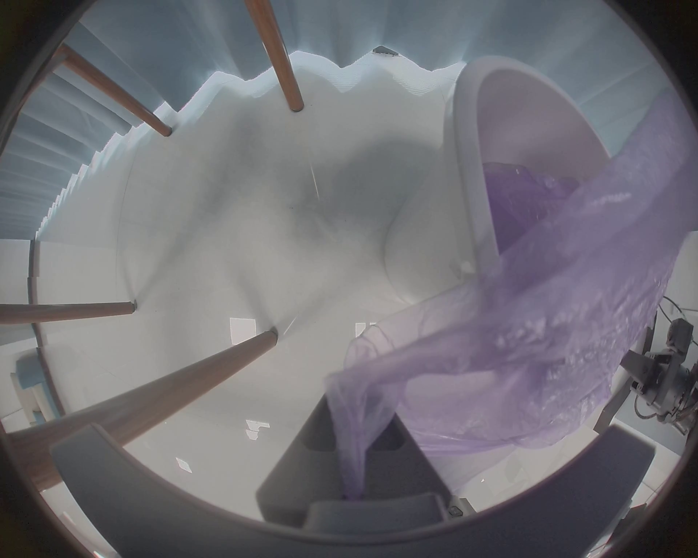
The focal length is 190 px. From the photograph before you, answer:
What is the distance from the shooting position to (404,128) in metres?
0.286

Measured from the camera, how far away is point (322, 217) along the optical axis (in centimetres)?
28.8

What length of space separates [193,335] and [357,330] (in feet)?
1.020

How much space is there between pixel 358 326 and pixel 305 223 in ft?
0.600

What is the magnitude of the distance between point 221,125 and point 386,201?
38.9 cm

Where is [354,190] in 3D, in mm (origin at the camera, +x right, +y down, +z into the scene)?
(9, -143, 287)

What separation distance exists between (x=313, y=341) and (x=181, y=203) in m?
0.377

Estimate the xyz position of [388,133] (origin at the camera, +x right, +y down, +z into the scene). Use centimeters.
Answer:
(7.2, -26.5, 28.6)

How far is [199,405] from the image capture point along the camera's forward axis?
11.36 inches

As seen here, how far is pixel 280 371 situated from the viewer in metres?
0.290

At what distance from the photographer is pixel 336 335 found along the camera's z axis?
29.1cm

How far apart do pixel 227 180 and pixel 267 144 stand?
0.317 ft

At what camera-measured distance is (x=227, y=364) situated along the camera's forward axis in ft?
0.507

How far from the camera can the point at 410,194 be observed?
0.948ft

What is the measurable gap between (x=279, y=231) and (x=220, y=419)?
401 millimetres

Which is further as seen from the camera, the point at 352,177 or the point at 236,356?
the point at 352,177

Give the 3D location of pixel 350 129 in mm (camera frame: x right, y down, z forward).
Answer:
(3, -271, 284)

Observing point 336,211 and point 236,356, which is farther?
point 336,211

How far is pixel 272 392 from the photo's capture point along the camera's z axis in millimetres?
290

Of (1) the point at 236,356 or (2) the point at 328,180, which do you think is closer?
(1) the point at 236,356

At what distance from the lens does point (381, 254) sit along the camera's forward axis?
291mm
